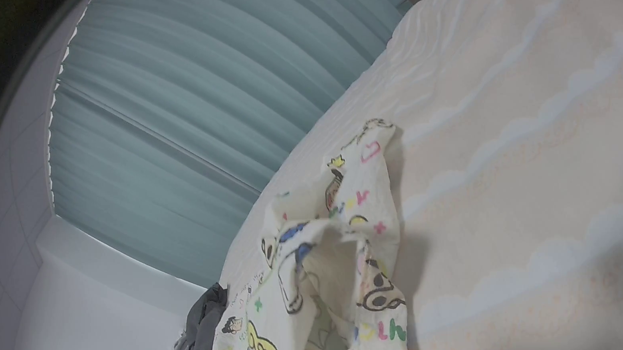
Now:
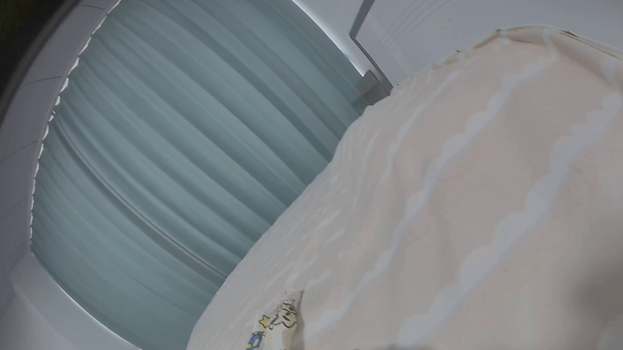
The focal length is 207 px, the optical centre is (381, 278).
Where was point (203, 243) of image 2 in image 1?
[235, 160]
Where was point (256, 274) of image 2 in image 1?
[303, 161]
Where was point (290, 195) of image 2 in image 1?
[328, 102]
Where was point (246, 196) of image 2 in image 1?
[281, 105]
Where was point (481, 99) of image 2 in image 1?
out of view
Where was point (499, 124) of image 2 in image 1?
out of view
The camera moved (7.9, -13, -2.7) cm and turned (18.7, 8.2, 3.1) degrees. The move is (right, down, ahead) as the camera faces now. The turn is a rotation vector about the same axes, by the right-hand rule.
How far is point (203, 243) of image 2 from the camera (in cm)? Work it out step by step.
In image 1: (235, 160)
Lens distortion: too large to triangulate
Depth ≈ 121.5 cm
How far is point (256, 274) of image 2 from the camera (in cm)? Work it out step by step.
In image 1: (303, 161)
Lens distortion: too large to triangulate
Depth ≈ 59.8 cm
